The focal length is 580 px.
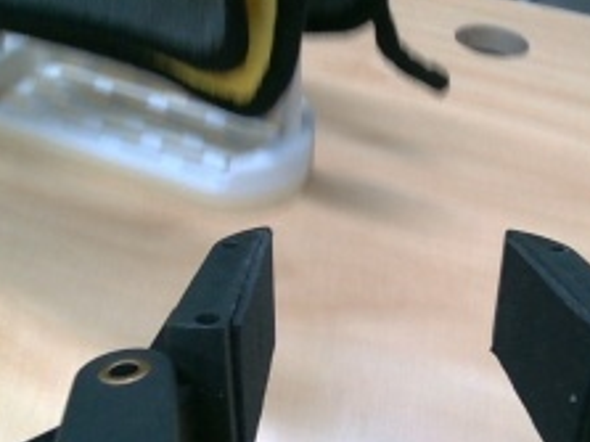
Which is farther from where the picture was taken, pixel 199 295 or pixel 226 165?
pixel 226 165

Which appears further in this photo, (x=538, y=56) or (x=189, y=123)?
(x=538, y=56)

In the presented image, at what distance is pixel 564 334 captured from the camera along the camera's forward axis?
0.251 ft

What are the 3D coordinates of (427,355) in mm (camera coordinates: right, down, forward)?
(44, 45, 186)

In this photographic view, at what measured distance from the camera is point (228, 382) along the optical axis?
0.243 ft

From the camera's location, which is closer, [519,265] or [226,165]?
[519,265]

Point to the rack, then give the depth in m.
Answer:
[149,120], 0.270 m

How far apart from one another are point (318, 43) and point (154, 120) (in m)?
0.139

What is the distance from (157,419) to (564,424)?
0.055 m

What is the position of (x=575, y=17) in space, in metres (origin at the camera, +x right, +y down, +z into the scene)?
(0.208, -0.151, 0.418)

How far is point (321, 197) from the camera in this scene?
0.817 feet

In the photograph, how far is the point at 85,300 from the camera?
20.3 cm

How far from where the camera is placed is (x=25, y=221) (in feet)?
0.767

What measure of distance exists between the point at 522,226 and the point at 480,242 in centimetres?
2.3

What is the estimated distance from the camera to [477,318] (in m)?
0.198

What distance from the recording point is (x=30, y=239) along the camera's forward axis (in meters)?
0.226

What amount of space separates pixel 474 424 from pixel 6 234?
18.3 centimetres

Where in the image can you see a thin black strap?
(395, 51)

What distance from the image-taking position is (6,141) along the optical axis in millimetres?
273
